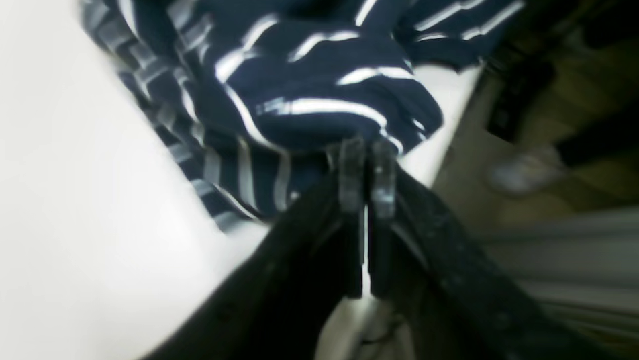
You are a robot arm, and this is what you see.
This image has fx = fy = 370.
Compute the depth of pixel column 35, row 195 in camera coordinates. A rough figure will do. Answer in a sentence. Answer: From where the picture was taken, pixel column 35, row 195 is about 223 millimetres away.
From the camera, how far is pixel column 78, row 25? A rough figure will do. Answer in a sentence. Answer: Looking through the camera, pixel column 78, row 25 is about 244 millimetres away.
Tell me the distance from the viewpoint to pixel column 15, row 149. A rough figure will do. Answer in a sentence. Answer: Pixel column 15, row 149 has a depth from the camera of 226 millimetres.
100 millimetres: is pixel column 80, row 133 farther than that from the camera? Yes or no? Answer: Yes
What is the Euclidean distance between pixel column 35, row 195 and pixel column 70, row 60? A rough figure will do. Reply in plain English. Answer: Straight-line distance, pixel column 35, row 195 to pixel column 70, row 60: 82 millimetres.
